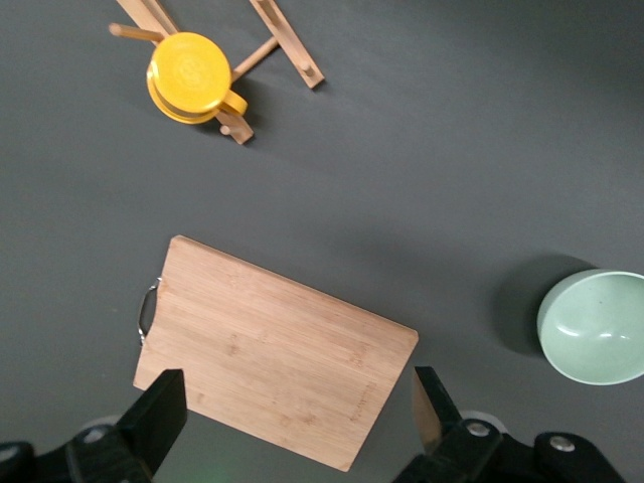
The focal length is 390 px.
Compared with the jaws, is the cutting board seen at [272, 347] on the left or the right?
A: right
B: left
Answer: B
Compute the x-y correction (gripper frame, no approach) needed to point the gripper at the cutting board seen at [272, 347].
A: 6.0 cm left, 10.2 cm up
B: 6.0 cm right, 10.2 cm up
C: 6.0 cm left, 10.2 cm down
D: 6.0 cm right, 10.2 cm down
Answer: C
